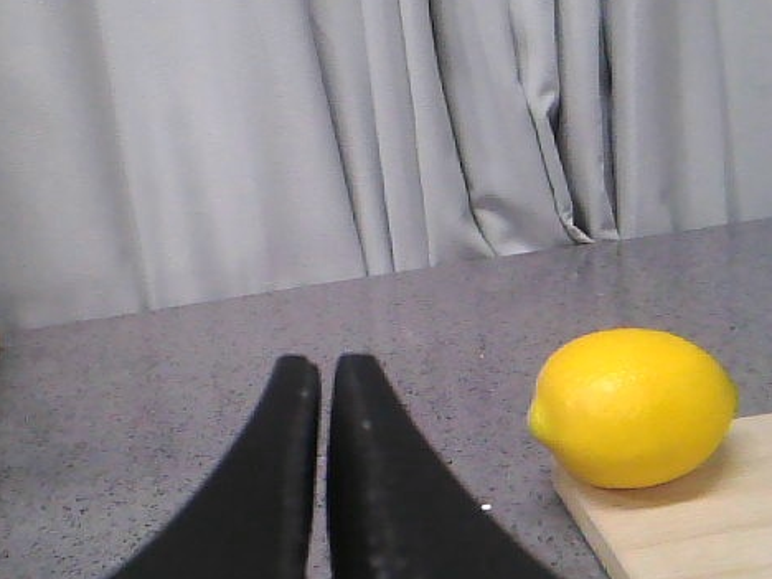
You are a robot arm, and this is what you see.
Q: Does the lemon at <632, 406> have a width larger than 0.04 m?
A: yes
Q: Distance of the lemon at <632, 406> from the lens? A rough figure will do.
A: Maybe 33 cm.
